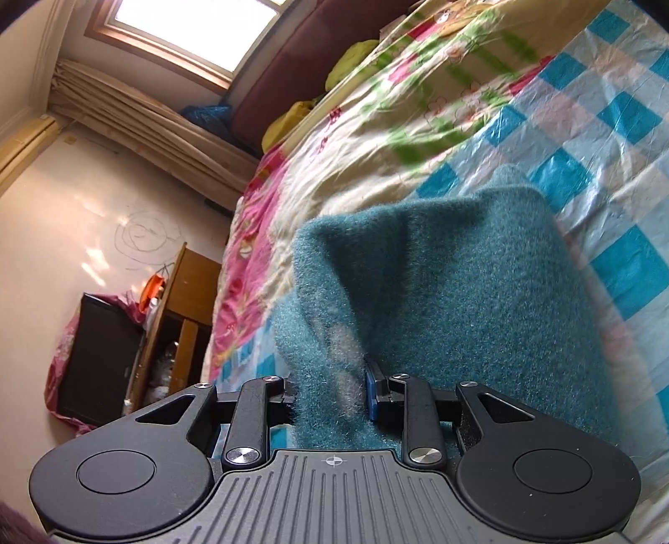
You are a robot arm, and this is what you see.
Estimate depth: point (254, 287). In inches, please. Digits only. 29
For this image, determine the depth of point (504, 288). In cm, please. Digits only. 15
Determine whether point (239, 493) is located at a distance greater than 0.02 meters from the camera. yes
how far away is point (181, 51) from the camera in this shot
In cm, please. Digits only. 159
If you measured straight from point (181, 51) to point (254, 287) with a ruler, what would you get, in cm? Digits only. 218
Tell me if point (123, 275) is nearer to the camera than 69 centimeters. no
